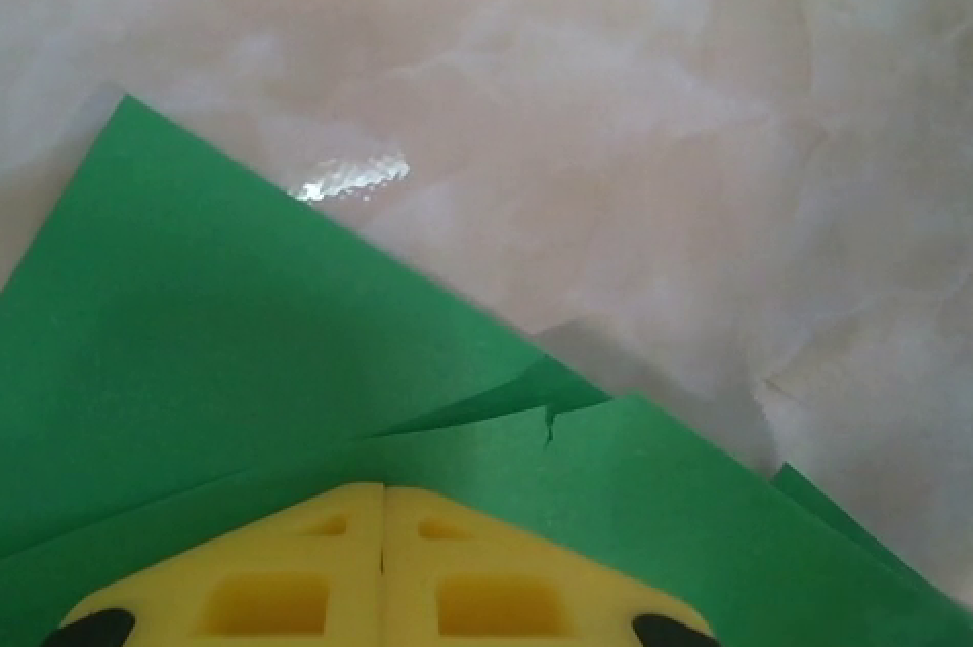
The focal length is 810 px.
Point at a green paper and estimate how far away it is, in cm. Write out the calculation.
Position in the image: (191, 330)
Opposite edges: (90, 153), (189, 486)
Apparent size = sqrt((189 - 90)^2 + (486 - 153)^2) = 347 px
Real size ≈ 3.7 cm
Distance = focal length * real size / apparent size = 810 * 3.7 / 347 = 8.6 cm
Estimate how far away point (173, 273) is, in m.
0.084
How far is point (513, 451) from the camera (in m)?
0.101
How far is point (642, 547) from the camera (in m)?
0.111
